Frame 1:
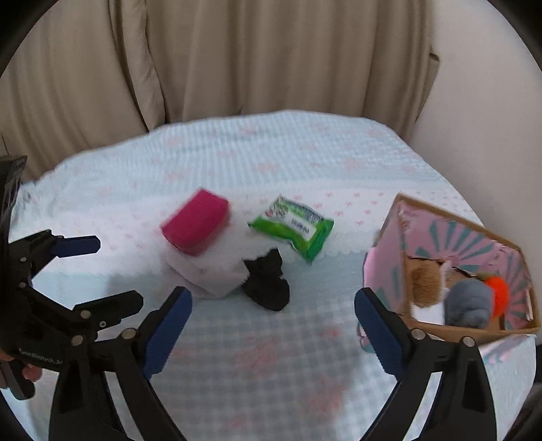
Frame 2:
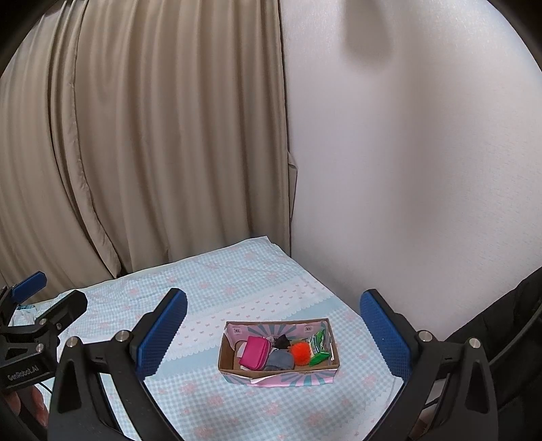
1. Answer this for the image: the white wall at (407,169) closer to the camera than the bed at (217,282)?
yes
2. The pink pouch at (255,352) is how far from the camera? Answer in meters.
0.450 meters
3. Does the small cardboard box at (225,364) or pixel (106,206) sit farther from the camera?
pixel (106,206)
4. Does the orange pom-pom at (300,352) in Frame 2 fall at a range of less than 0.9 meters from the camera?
yes
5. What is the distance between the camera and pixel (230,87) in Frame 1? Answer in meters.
0.613 meters
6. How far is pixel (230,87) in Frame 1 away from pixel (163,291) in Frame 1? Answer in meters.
0.676 meters
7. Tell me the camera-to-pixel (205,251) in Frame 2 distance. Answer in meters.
1.085 meters
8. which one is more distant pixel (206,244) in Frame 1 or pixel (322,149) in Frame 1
pixel (322,149) in Frame 1
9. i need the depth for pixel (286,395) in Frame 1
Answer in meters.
0.151 meters
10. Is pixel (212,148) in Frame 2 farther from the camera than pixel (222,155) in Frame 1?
yes
